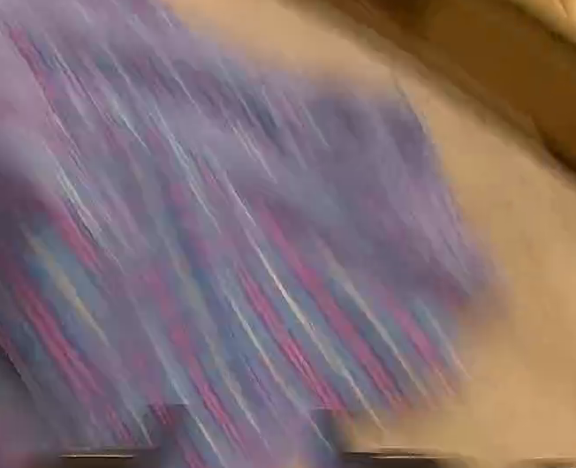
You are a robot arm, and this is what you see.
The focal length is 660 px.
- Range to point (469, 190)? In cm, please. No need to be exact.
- Roughly 49 cm from the viewpoint.
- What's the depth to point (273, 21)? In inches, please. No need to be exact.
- Looks like 23 in.
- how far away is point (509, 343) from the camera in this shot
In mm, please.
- I'd estimate 370 mm.
